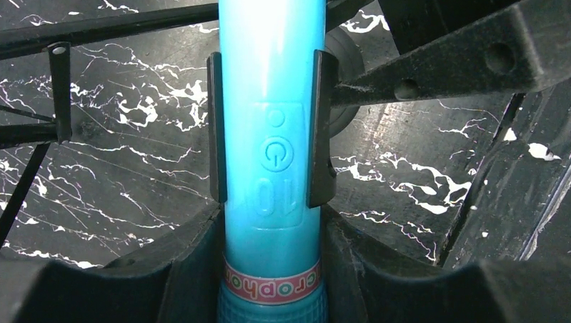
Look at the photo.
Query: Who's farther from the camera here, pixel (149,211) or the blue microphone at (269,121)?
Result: pixel (149,211)
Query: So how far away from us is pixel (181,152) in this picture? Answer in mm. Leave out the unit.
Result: 307
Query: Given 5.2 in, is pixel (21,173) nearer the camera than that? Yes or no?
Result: No.
